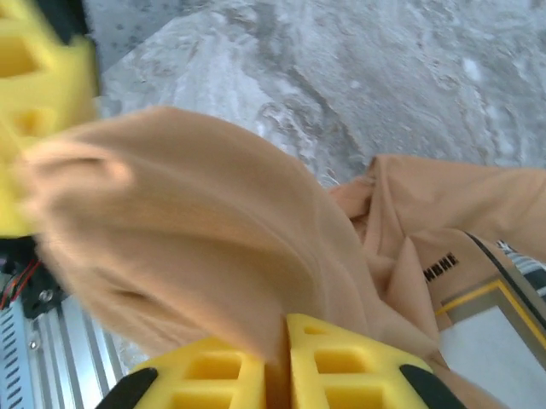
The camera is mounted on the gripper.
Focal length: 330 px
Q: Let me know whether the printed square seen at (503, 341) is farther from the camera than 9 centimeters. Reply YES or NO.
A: YES
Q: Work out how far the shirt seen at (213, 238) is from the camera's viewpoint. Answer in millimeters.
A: Roughly 70 millimeters
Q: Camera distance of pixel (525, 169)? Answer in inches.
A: Roughly 10.1 inches
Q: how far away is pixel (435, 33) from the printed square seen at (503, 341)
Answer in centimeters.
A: Roughly 32.1 centimeters
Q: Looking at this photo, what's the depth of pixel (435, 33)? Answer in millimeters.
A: Roughly 361 millimeters
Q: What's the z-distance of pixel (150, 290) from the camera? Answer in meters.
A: Roughly 0.061 meters
